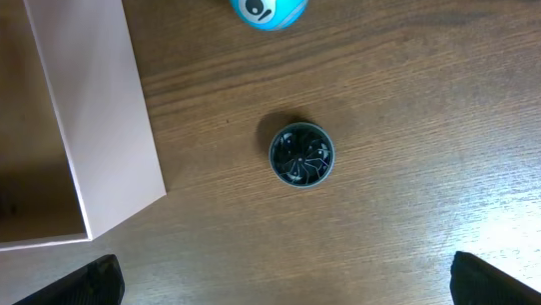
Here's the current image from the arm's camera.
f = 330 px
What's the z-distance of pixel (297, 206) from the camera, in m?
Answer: I'd estimate 0.293 m.
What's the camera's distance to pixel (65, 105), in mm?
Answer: About 205 mm.
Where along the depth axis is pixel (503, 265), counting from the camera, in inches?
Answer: Estimated at 10.8 in.
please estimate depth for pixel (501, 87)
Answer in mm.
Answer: Looks like 249 mm.
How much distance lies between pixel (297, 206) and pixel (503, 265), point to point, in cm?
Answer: I'd say 18.5 cm.
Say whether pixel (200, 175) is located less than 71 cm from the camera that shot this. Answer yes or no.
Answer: Yes.
